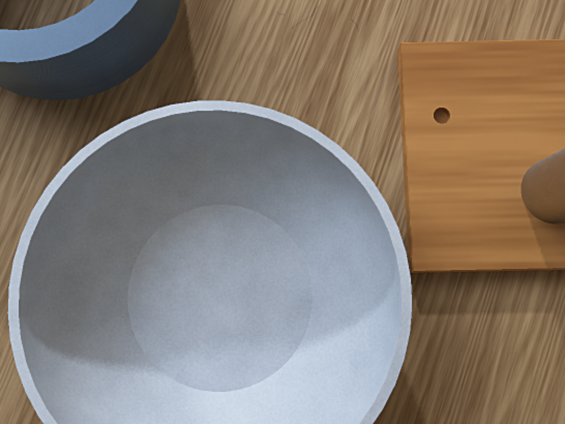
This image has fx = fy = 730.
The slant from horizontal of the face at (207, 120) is 80 deg.
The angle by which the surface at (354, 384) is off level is 60 deg.
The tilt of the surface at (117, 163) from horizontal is 66 deg.
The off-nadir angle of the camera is 7 deg.
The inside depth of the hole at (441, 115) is 4 mm.
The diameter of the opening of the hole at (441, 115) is 7 mm.
